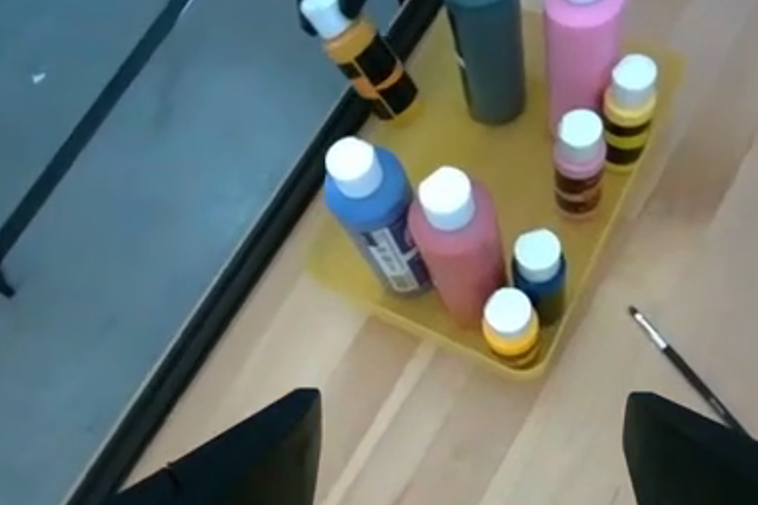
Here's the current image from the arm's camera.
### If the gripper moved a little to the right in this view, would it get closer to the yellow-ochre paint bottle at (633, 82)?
yes

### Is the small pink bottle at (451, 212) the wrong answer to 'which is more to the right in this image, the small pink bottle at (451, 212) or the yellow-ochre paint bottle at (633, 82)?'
yes

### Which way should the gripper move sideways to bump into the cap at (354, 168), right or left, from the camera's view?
left

